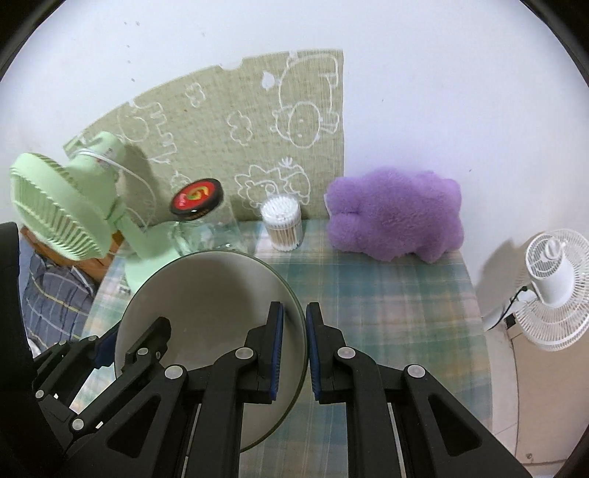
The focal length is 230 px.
- lens-to-fluffy purple plush toy distance: 11 in
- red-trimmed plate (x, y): not visible
- pixel x=267, y=67 observed depth: 8 in
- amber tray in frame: no
